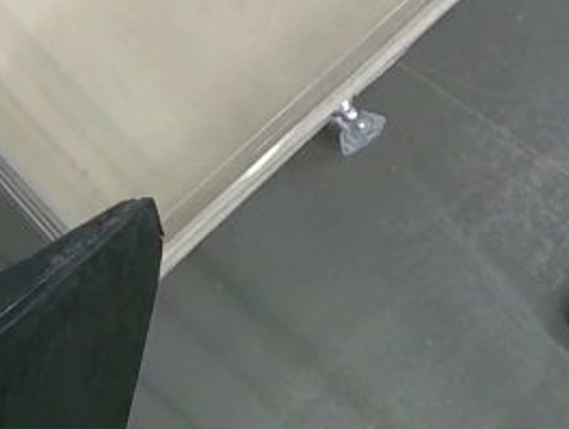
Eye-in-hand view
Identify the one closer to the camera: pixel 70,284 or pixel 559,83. pixel 70,284
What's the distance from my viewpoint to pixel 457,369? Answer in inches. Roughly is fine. 15
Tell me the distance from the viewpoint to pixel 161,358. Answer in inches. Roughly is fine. 15
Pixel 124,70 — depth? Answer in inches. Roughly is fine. 14
